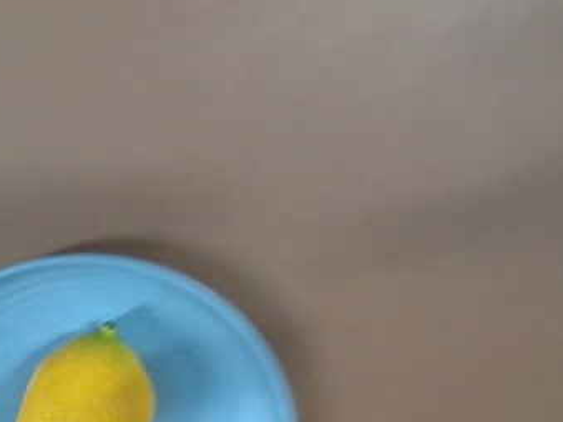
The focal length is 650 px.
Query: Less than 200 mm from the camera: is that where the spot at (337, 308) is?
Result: No.
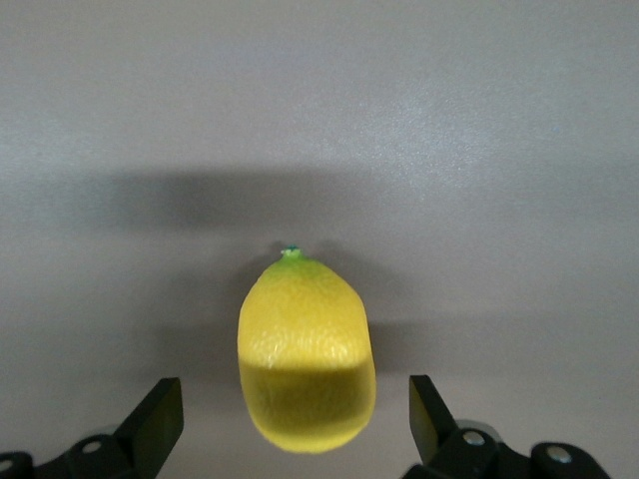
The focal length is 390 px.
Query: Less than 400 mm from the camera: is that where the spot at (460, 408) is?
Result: Yes.
